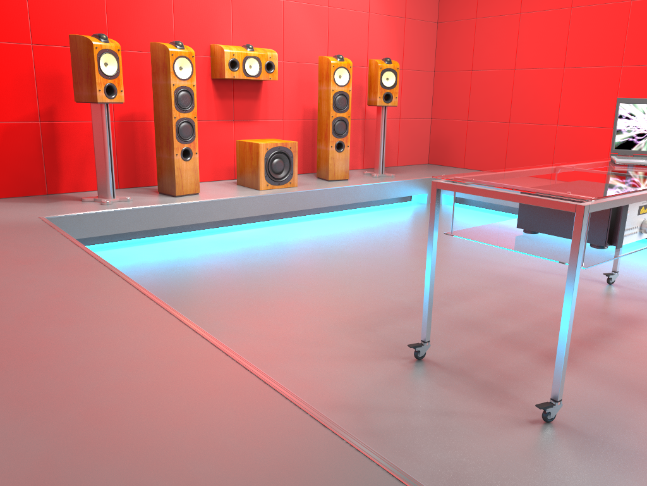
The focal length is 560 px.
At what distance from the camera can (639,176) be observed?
207 cm

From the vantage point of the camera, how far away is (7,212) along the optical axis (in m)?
3.34

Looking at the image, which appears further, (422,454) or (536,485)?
(422,454)

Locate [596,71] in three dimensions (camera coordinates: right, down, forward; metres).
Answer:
(2.32, -1.46, 4.77)

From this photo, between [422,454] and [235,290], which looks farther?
[235,290]

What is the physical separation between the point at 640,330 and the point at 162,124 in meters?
3.13

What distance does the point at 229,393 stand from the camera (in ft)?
4.45

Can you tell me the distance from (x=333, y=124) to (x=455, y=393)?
3.26 m

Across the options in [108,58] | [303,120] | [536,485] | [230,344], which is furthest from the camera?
[303,120]

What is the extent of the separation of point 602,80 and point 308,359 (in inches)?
158

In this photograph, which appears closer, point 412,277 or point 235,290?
point 235,290

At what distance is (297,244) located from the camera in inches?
147

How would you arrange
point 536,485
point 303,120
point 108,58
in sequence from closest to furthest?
point 536,485 < point 108,58 < point 303,120

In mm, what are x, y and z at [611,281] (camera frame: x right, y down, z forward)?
(1556, 207, 3029)

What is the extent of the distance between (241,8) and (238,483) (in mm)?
4261

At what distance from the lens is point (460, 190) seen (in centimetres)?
187

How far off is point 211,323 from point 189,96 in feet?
6.69

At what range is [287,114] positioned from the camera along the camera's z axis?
505 cm

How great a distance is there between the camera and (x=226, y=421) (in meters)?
1.24

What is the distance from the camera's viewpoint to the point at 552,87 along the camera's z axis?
5.09 metres

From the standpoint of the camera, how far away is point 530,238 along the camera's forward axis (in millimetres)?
1988

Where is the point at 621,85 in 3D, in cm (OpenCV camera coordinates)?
(246, -130, 463)

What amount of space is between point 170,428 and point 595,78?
4.80 metres
